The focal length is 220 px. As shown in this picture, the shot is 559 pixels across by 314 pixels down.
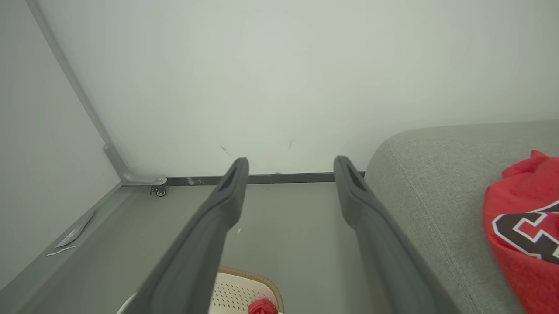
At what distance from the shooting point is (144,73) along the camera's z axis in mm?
724

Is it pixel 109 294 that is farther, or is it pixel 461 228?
pixel 109 294

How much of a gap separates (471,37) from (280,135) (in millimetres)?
605

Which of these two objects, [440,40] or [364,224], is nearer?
[364,224]

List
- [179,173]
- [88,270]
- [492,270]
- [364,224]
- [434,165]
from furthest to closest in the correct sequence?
[179,173] → [88,270] → [434,165] → [492,270] → [364,224]

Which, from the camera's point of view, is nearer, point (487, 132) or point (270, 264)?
point (487, 132)

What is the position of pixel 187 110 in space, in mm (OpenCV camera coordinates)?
(-335, -160, 780)

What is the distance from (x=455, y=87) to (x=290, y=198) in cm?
63.5

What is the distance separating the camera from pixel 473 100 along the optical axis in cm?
63.8

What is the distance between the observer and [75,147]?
75.8 cm

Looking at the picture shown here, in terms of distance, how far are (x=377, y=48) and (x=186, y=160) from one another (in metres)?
0.797

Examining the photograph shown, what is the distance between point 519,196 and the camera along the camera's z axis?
22.6cm

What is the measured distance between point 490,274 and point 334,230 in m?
0.496

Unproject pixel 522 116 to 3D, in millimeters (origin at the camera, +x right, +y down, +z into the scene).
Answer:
(751, -118, 637)

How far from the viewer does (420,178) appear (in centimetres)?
33.9

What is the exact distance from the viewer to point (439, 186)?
310 mm

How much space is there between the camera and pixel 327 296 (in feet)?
1.733

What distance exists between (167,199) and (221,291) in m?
0.562

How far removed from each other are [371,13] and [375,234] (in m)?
0.654

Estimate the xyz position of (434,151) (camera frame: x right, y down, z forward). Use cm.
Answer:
(26.5, -0.4, 36.8)

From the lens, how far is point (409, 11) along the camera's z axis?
1.762 feet

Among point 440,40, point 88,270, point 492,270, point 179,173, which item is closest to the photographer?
point 492,270

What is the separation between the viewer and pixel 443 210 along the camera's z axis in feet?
0.920
